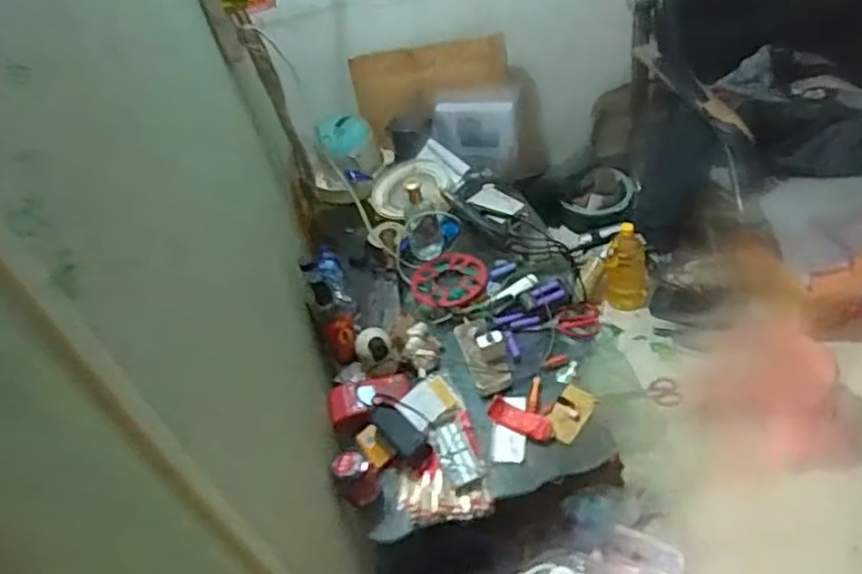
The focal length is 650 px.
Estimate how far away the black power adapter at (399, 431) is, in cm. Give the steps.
Edges: (373, 407), (423, 454)
Actual size ~ 13.2 cm
Size in pixels = sqrt((423 - 373)**2 + (454 - 407)**2) = 69 px
Depth = focal length * actual size / size in pixels = 650 * 13.2 / 69 = 124.3 cm
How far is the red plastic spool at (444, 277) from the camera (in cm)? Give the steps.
Edges: (409, 280), (488, 280)
Actual size ~ 19.1 cm
Size in pixels = 488 - 409 = 79 px
Depth = focal length * actual size / size in pixels = 650 * 19.1 / 79 = 157.2 cm
